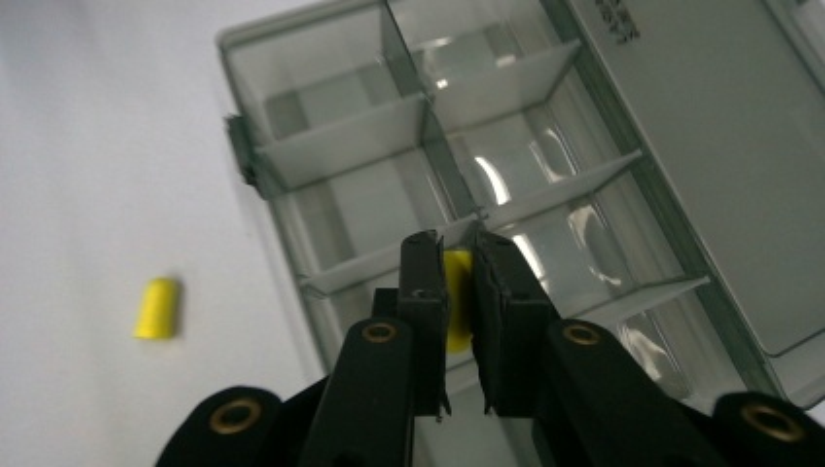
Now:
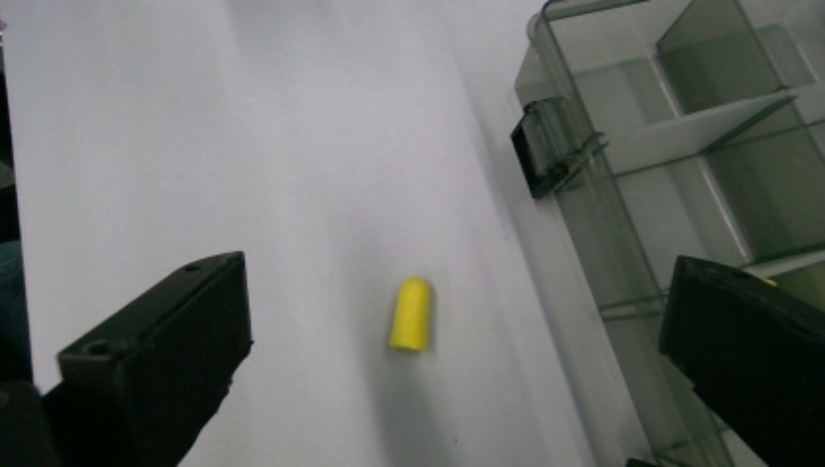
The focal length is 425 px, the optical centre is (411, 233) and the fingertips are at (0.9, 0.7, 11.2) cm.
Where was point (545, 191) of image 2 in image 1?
[262, 193]
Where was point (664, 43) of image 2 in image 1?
[386, 51]
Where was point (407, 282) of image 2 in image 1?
[150, 283]
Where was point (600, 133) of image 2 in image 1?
[259, 145]
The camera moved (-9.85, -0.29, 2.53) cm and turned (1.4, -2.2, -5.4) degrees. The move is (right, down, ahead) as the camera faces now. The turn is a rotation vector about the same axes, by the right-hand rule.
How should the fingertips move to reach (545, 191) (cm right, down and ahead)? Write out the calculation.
Same point in image 1: (262, 193)
Lens distortion: small
With the camera's turn undone = (262, 193) rotated by (-1.4, 2.2, 5.4) degrees = (284, 191)
Shift in x = 284 - 545 = -261 px
Pixels from centre = 284 - 411 = -127 px
Depth = (focal length * move right - pixels from centre * move ahead) / shift = (425 * (-9.85) - (-127) * 2.53) / (-261) = (-4186.25 - (-321.31)) / (-261) = -3864.94 / (-261) = 14.8 cm
Right of the camera = (x - centre x) * depth / focal length = (545 - 411) * 14.8 / 425 = 4.7 cm
Down from the camera = (y - centre y) * depth / focal length = (191 - 233) * 14.8 / 425 = -1.5 cm
Offset = (right, down, depth) - fingertips = (4.7, -1.5, 14.8) - (0.9, 0.7, 11.2) = (3.8, -2.2, 3.6) cm
Between the fingers? no
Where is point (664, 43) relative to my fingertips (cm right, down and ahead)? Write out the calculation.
Same point in image 1: (386, 51)
Lens distortion: small
With the camera's turn undone = (386, 51) rotated by (-1.4, 2.2, 5.4) degrees = (419, 63)
Shift in x = 419 - 664 = -245 px
Pixels from centre = 419 - 411 = 8 px
Depth = (focal length * move right - pixels from centre * move ahead) / shift = (425 * (-9.85) - 8 * 2.53) / (-245) = (-4186.25 - 20.24) / (-245) = -4206.49 / (-245) = 17.2 cm
Right of the camera ≈ 10.4 cm
Down from the camera ≈ -7.8 cm
Offset = (right, down, depth) - fingertips = (10.4, -7.8, 17.2) - (0.9, 0.7, 11.2) = (9.5, -8.5, 6.0) cm
Between the fingers? no
